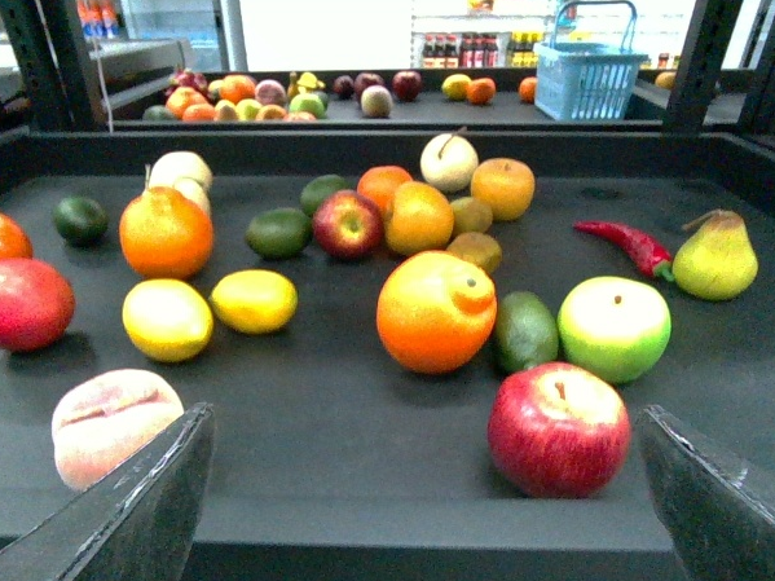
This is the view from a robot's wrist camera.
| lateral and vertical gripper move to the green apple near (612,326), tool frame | 16.8cm right, then 13.7cm down |
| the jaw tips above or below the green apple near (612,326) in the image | below |
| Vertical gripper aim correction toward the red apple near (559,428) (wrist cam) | down |
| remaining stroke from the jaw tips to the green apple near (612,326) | 25.5cm |
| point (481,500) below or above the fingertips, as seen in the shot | below |
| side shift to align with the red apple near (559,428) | 9.1cm right |
